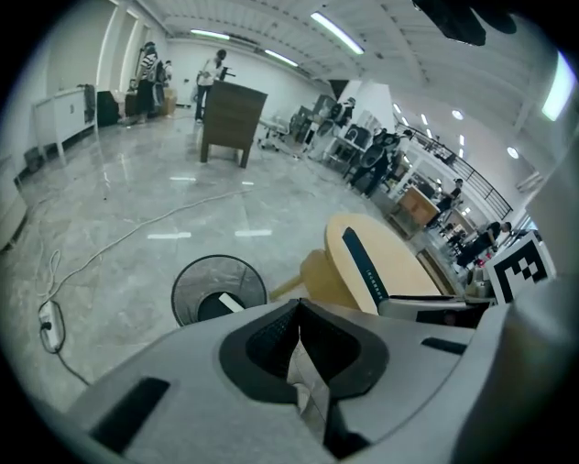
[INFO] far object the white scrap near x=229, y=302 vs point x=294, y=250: point x=294, y=250
